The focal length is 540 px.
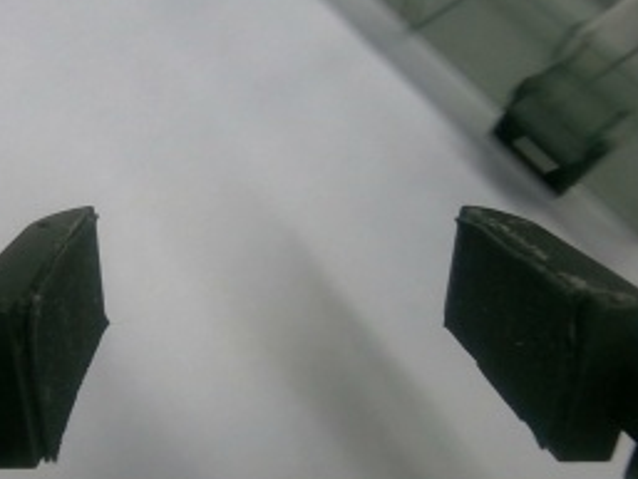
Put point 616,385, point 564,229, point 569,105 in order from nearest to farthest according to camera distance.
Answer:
point 616,385
point 569,105
point 564,229

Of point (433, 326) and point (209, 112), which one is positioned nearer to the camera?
point (433, 326)

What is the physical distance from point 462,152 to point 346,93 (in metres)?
0.04

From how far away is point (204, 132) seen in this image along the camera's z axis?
6.69 inches

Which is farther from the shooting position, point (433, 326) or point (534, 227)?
point (433, 326)

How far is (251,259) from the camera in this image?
155 millimetres

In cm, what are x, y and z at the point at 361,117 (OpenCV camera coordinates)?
(1.2, -3.8, 17.3)

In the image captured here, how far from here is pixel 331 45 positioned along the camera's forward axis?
0.18 m

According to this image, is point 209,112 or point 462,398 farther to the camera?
point 209,112

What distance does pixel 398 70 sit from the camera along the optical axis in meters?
0.18

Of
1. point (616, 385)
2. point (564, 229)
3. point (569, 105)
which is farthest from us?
point (564, 229)

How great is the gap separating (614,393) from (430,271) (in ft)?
0.26

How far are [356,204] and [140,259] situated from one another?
0.216ft

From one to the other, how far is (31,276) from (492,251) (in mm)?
73

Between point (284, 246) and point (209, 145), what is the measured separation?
1.64 inches

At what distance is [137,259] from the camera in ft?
0.51

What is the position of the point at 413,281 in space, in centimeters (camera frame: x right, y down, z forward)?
(2.5, 1.2, 15.5)

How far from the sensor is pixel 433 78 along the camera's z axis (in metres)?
0.18

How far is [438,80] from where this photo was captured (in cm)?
17.9

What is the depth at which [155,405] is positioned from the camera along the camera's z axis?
0.14 m

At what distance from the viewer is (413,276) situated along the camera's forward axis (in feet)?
0.51

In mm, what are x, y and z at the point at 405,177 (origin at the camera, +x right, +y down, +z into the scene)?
(25, -18, 166)

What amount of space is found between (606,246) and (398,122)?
0.07m
